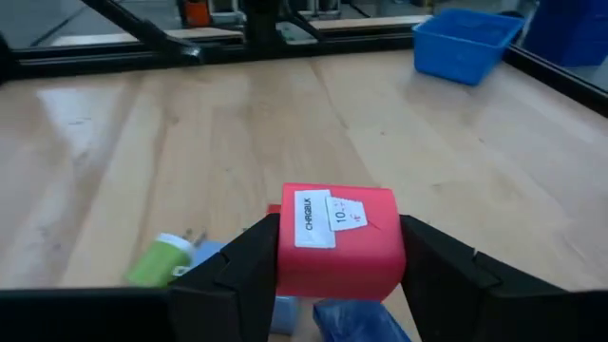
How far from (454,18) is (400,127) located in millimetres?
277

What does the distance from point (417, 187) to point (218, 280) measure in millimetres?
234

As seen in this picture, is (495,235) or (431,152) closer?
(495,235)

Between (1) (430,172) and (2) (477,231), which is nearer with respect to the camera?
(2) (477,231)

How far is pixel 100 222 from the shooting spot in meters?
0.23

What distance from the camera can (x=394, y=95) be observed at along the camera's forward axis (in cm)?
39.1

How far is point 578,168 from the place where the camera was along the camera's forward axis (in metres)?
0.28

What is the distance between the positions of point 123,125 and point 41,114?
110 mm

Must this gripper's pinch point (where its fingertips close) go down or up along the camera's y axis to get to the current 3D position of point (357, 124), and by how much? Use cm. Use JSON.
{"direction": "up", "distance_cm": 7.1}

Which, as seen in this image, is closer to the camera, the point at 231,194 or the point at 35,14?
the point at 231,194

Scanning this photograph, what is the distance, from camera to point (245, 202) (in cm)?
25.1

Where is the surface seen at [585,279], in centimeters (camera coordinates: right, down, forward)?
(18.4, 7.0, 20.0)

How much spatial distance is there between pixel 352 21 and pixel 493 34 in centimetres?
24.6

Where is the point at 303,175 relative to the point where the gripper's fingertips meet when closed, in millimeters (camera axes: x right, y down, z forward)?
(-12, -16, 167)

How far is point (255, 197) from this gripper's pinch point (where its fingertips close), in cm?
15.6

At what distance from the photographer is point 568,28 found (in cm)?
236.7

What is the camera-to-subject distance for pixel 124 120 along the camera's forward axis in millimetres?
345

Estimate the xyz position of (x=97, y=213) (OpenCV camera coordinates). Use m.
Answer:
(-0.165, 0.032, 0.242)

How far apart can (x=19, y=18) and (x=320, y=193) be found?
3.94 meters

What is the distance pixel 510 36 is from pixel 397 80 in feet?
0.49

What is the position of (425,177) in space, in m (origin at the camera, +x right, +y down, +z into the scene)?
(0.108, 0.004, 0.275)

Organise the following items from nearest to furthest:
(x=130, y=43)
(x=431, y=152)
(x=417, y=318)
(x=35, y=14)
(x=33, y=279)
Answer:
(x=417, y=318), (x=33, y=279), (x=431, y=152), (x=130, y=43), (x=35, y=14)

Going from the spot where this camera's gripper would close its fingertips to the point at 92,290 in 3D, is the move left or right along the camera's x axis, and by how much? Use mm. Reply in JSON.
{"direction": "left", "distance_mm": 35}

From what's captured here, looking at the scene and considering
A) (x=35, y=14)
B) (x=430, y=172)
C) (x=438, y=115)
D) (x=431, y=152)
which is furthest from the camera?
(x=35, y=14)

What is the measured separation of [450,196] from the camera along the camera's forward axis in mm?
257

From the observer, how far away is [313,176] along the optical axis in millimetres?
275

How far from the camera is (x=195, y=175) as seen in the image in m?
0.28
